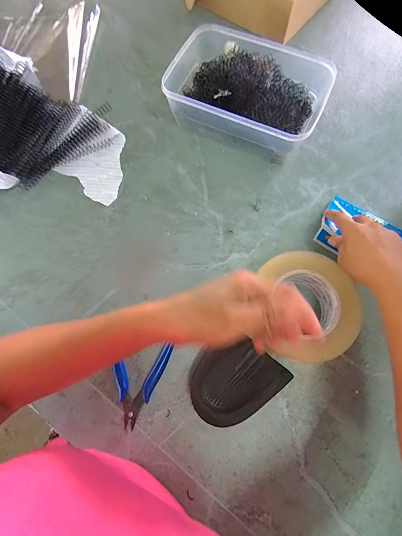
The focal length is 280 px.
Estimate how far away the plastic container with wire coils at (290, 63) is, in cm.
44.9
